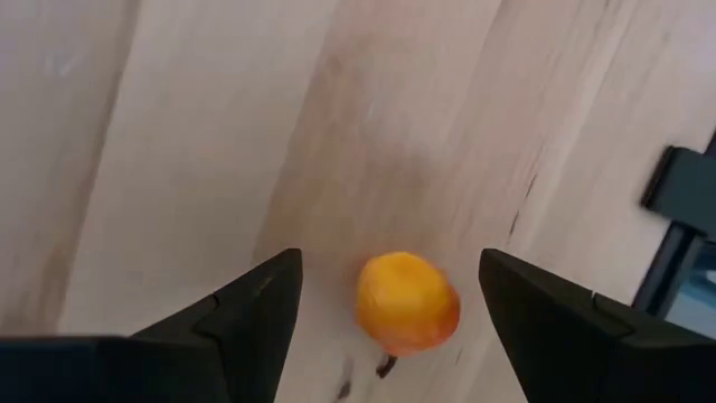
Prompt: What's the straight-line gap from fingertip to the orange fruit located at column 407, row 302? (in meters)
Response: 0.013

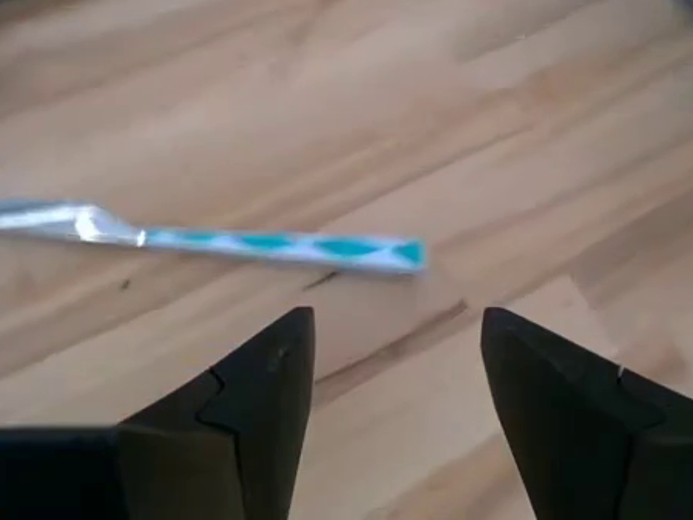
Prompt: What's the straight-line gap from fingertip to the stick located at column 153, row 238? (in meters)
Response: 0.143

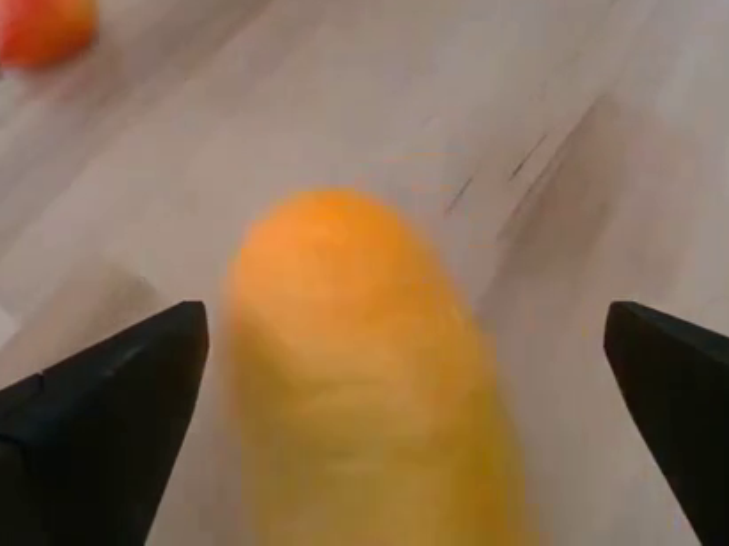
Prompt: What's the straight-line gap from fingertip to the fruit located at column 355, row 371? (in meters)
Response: 0.017

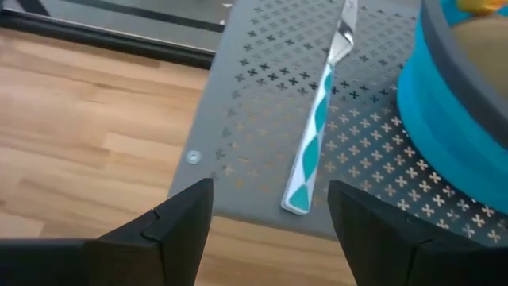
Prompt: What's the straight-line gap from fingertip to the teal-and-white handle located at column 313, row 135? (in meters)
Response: 0.076

